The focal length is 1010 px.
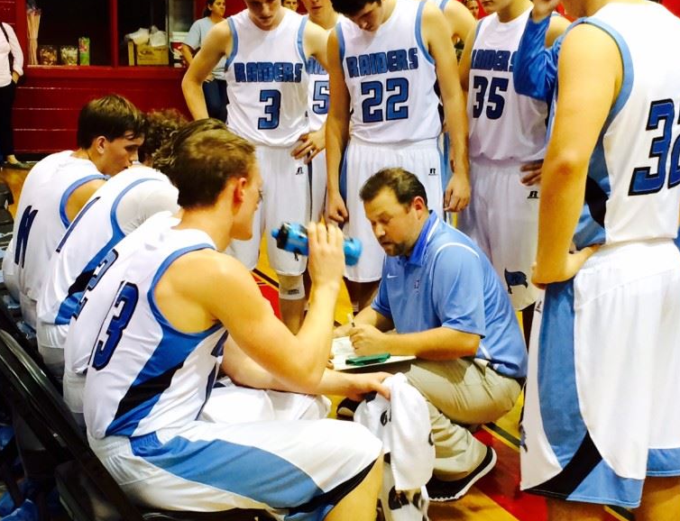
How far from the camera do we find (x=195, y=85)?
17.6 feet

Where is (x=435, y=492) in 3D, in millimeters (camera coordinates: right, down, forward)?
(352, 859, 3699)

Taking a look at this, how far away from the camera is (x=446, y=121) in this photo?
4.41 m

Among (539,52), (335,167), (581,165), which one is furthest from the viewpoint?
(335,167)

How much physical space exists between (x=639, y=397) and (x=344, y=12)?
8.07 feet

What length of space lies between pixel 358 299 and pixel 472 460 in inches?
57.4

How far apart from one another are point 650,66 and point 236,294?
1096 mm

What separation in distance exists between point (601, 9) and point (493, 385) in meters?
1.70

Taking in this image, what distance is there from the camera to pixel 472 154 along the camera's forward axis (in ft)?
14.6

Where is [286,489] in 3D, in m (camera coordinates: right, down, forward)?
(-0.13, 0.57, 2.47)

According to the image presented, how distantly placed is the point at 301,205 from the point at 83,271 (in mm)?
1810

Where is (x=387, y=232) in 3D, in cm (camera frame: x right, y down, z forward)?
(17, -10, 368)

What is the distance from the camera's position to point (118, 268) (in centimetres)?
265

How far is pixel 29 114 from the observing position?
12328 millimetres

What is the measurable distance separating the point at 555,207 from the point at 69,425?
1.31m

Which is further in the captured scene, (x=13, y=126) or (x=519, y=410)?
(x=13, y=126)

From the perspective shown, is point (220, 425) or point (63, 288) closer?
point (220, 425)

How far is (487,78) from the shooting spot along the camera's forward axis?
4.32 m

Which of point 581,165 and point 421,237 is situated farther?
point 421,237

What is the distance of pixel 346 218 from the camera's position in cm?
479

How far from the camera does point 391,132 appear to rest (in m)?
4.64

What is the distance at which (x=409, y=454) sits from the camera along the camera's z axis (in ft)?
9.76

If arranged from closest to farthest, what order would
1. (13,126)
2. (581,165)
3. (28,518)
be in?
(581,165) → (28,518) → (13,126)
